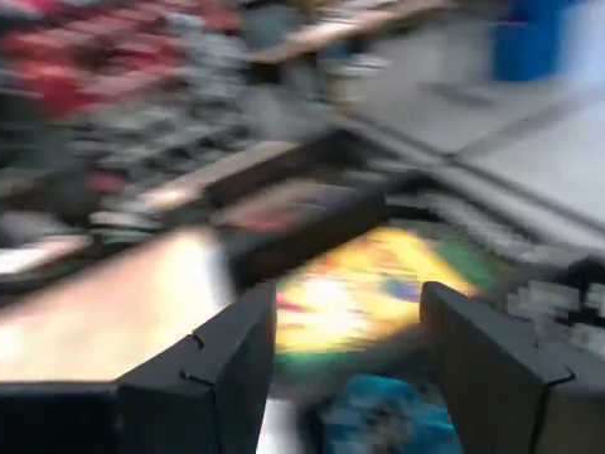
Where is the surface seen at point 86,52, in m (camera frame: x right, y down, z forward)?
(-1.092, -0.882, 2.062)

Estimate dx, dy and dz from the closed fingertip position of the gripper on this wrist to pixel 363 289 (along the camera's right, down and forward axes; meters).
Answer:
(0.022, 0.015, 0.117)

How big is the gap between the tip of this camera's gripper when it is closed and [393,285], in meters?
0.12

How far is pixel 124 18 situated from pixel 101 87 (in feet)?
1.22

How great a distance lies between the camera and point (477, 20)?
310.9cm

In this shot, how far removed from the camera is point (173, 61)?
7.195 ft

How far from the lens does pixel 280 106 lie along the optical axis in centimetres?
372.4

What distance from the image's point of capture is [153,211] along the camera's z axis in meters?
0.75

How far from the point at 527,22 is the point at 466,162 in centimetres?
133.1

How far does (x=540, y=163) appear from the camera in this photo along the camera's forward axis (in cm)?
219.3

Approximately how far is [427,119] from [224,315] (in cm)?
317.6

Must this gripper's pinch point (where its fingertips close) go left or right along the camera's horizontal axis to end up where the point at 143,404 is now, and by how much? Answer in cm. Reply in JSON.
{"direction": "left", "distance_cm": 2.7}

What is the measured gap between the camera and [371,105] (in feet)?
11.52

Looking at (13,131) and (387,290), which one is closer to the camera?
(387,290)

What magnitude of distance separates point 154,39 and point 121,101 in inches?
14.71

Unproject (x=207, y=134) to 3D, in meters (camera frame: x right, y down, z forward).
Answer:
(-0.564, -0.548, 2.428)

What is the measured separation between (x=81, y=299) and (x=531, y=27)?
3358 mm

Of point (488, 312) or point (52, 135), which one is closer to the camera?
point (488, 312)

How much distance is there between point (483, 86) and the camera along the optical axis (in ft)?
10.73

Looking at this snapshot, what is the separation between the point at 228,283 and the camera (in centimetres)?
25.6

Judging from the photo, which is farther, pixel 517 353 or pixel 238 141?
pixel 238 141

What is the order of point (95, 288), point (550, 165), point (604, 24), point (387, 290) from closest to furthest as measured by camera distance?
point (387, 290), point (95, 288), point (550, 165), point (604, 24)

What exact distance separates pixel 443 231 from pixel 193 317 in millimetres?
351

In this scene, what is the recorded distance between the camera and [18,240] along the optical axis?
29.0 cm

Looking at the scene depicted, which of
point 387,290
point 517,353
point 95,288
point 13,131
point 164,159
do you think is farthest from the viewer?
point 164,159

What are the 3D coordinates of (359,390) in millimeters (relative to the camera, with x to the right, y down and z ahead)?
(23, 65, 162)

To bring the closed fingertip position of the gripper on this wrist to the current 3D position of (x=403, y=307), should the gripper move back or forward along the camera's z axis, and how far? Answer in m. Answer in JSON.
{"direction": "forward", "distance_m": 0.099}
